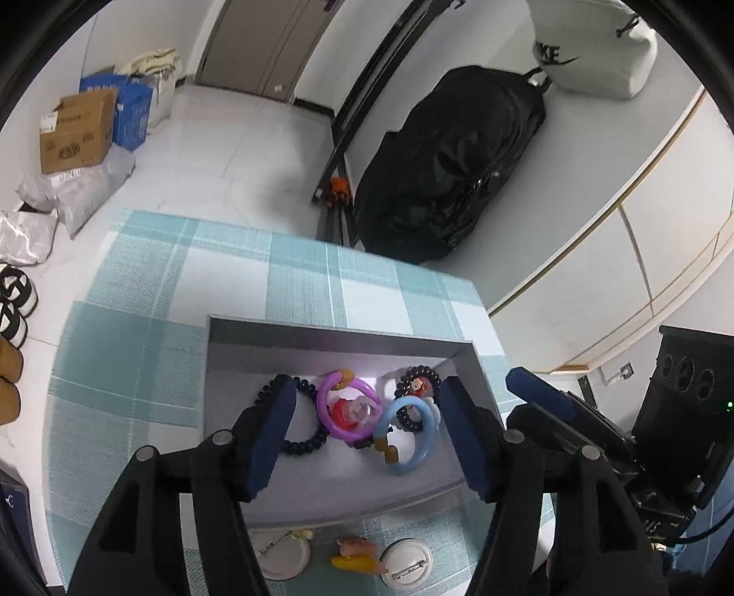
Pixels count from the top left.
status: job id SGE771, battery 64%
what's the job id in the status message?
it's SGE771

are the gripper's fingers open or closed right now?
the gripper is open, with its fingers spread apart.

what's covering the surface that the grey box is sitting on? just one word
tablecloth

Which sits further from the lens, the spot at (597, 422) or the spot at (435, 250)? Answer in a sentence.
Of the spot at (435, 250) and the spot at (597, 422), the one with the larger depth is the spot at (435, 250).

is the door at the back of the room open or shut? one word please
shut

